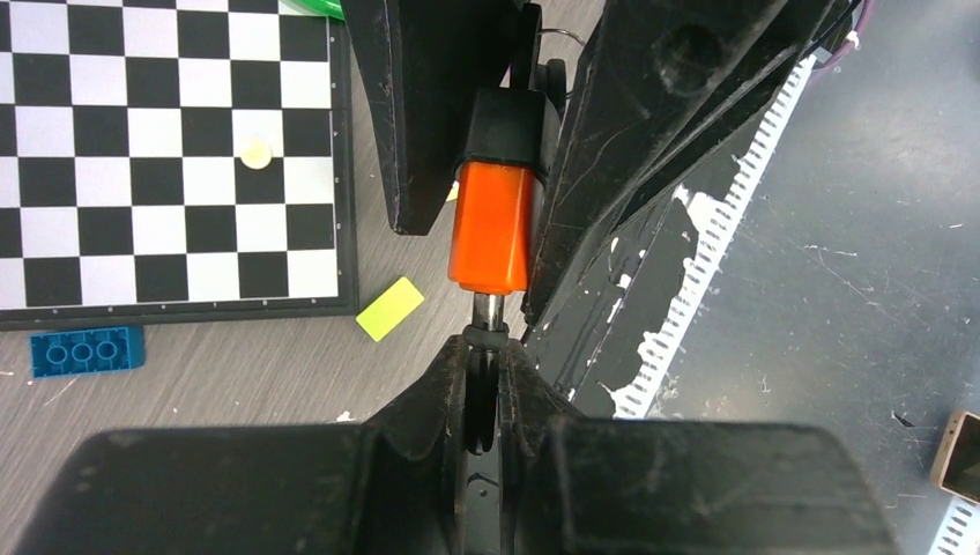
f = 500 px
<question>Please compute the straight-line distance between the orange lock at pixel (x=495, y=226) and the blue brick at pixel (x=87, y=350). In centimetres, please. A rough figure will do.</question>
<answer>It's about 40 cm.</answer>
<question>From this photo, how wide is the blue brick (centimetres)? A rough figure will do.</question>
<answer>It's about 3 cm across.</answer>
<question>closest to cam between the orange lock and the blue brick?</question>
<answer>The nearer one is the orange lock.</answer>
